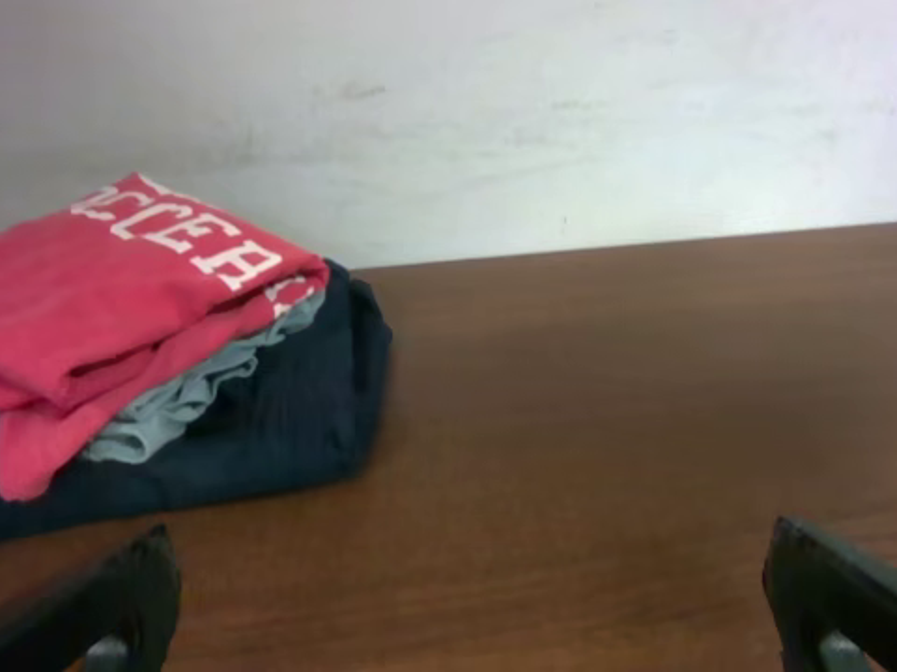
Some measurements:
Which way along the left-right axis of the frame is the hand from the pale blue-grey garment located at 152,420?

Right.

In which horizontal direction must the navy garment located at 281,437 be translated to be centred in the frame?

Right.

